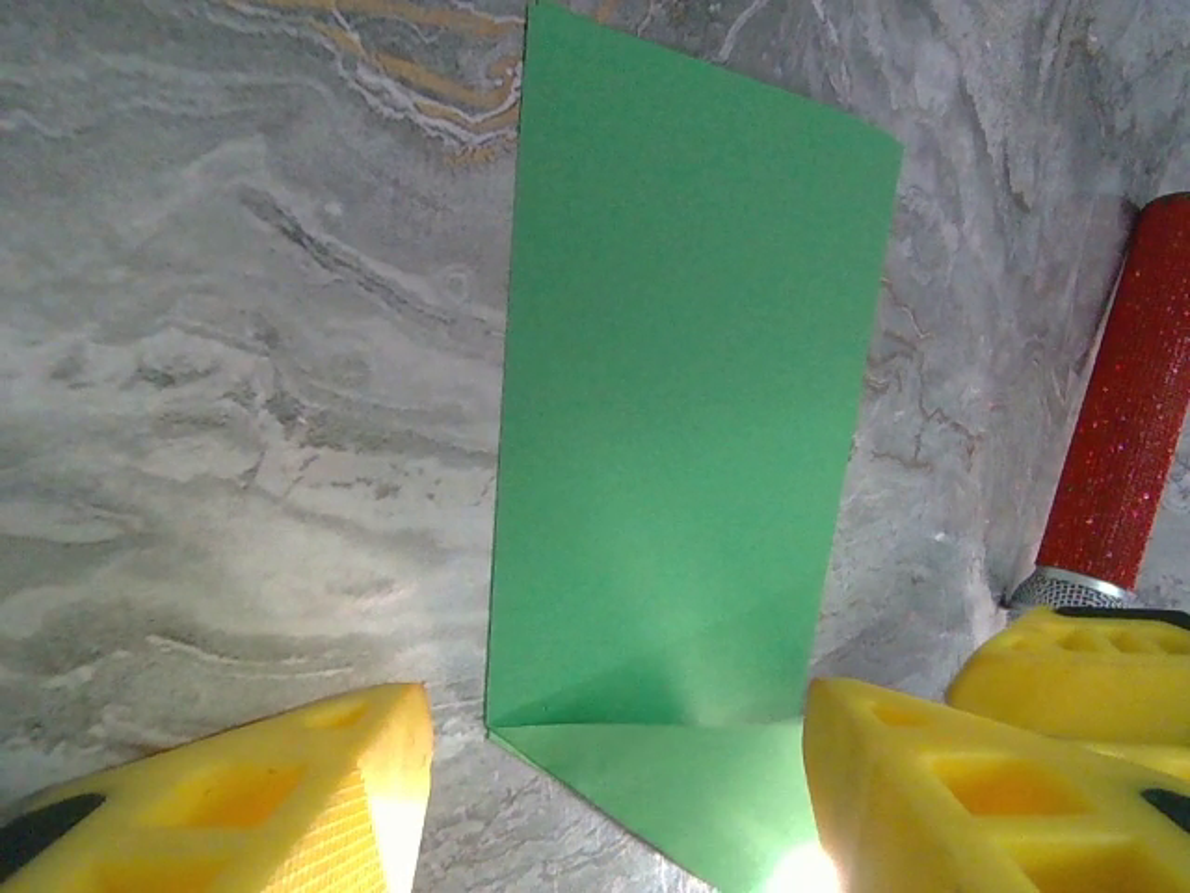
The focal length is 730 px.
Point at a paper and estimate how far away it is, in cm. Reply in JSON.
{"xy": [700, 233], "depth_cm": 11.9}
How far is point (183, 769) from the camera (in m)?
0.069
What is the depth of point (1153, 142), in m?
0.340
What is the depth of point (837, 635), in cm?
20.2
